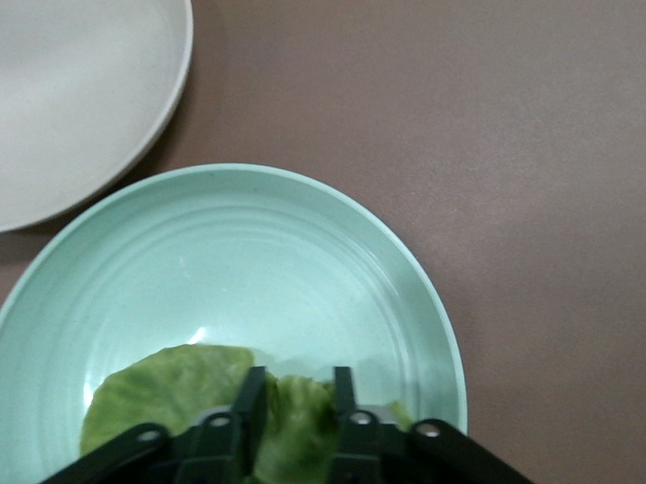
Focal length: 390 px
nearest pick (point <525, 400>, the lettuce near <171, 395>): The lettuce near <171, 395>.
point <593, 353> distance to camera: 177mm.
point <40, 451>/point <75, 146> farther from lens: Point <75, 146>.
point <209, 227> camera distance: 173mm.
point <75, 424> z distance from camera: 162mm.
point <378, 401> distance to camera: 158mm.
